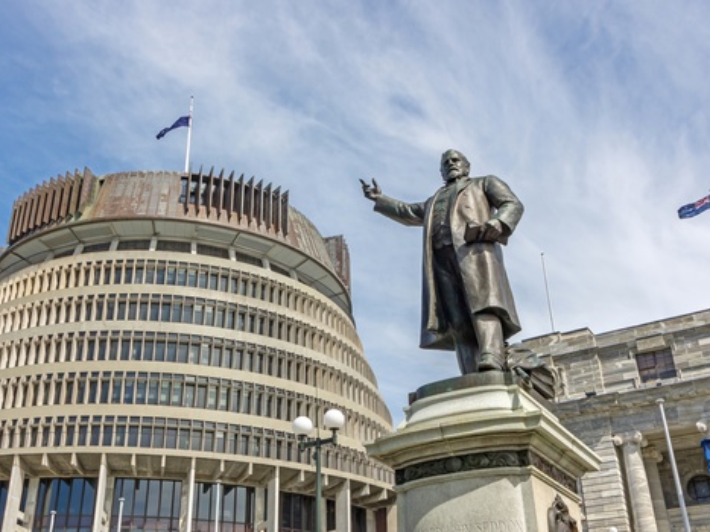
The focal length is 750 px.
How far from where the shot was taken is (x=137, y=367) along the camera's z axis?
2459 inches

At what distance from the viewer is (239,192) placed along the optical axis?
7529 centimetres

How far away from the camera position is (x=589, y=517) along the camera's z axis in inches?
1539

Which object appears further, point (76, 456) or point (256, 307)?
point (256, 307)

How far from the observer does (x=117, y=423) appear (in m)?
58.9

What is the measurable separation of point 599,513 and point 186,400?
3486cm

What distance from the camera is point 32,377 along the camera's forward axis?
6211 cm

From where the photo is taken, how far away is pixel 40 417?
59.3m

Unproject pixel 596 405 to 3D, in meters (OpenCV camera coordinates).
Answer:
(12.64, 7.31, 40.83)

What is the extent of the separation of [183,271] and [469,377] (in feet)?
208

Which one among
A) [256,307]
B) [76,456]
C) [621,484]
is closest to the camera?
[621,484]

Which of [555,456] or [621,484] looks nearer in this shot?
[555,456]

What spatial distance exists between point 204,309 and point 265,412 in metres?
11.0

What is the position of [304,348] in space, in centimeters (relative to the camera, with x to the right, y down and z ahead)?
(-475, 782, 7091)

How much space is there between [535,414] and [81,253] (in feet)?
229

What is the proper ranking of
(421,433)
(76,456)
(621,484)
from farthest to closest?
(76,456) > (621,484) > (421,433)

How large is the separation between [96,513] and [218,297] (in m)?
21.2

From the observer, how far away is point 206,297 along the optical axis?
223ft

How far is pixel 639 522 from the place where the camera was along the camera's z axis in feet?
126

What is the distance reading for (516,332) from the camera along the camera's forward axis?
29.6 feet

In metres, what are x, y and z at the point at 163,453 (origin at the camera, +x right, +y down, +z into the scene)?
(-15.01, 14.74, 58.10)

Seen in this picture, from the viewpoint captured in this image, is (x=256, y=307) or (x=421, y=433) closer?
(x=421, y=433)

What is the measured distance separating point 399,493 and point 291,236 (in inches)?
2760
